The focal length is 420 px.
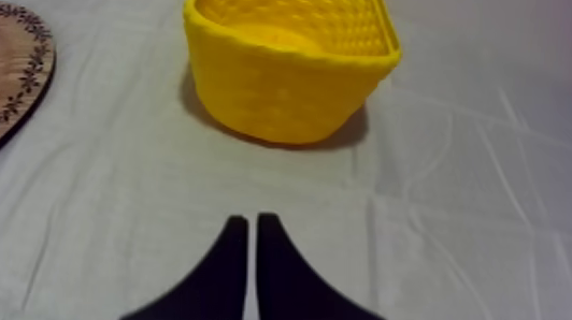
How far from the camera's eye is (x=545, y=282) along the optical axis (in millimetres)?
339

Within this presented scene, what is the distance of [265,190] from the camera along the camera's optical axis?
0.333 meters

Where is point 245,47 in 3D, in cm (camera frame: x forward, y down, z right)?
(28.0, -7.7, -2.7)

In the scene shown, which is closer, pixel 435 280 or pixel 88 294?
pixel 88 294

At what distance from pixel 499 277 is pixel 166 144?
0.316m

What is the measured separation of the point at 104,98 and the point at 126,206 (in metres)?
0.122

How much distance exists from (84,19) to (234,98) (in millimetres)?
246

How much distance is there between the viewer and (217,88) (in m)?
0.325

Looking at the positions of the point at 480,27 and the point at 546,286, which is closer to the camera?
the point at 546,286

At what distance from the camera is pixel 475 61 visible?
596 millimetres

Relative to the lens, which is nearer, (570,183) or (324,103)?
(324,103)

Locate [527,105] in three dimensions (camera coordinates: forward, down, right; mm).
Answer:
(553, -80, 366)

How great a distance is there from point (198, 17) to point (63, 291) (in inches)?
8.33

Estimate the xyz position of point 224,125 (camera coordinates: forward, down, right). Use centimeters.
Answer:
(36.9, -3.1, -5.5)

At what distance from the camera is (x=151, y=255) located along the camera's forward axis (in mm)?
271

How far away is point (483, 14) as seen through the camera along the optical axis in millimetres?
604

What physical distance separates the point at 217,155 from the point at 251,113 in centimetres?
4.5

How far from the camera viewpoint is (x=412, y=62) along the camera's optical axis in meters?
0.531

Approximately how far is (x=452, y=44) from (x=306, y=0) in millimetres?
283

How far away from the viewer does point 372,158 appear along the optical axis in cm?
38.9

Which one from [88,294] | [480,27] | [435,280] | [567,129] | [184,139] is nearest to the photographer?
[88,294]

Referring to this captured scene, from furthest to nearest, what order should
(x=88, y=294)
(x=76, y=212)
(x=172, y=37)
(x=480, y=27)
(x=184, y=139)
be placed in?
(x=480, y=27), (x=172, y=37), (x=184, y=139), (x=76, y=212), (x=88, y=294)

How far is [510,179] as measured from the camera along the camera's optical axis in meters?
0.425
